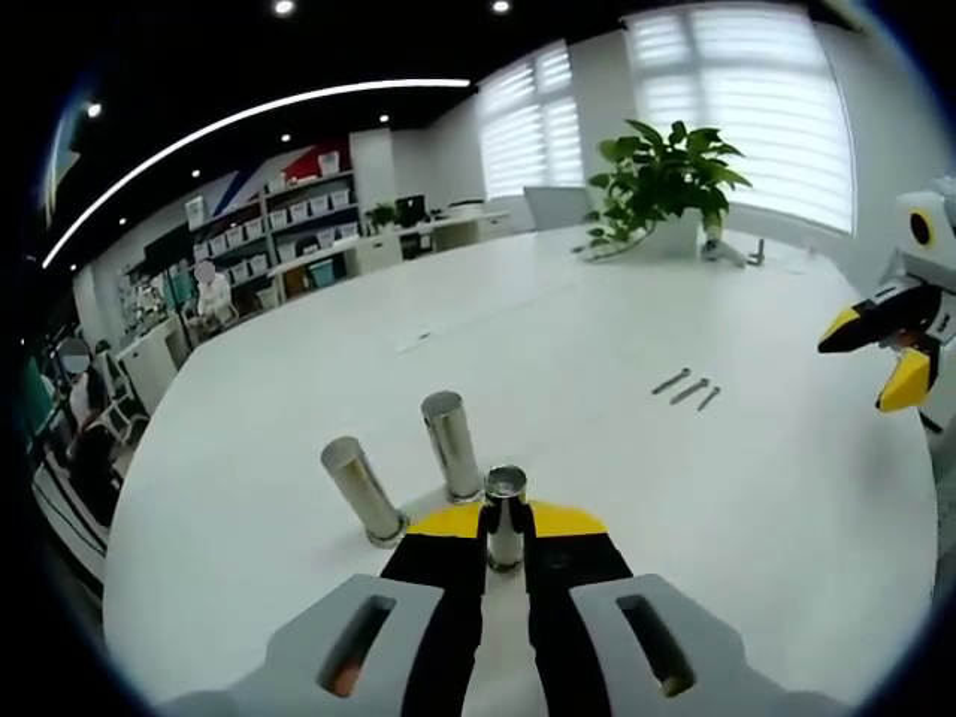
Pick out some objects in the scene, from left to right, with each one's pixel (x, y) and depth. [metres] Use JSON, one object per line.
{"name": "white storage bin", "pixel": [239, 272], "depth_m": 3.366}
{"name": "white storage bin", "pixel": [259, 265], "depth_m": 3.508}
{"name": "white storage bin", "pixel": [277, 218], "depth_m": 3.424}
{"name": "white storage bin", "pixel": [299, 212], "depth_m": 3.580}
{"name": "white storage bin", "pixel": [320, 205], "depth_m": 3.736}
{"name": "white storage bin", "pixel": [329, 163], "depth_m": 3.580}
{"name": "white storage bin", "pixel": [339, 199], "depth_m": 3.889}
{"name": "black computer monitor", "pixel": [411, 211], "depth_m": 3.097}
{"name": "white window blind", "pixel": [529, 132], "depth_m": 2.845}
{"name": "green potted plant", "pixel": [653, 185], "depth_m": 0.579}

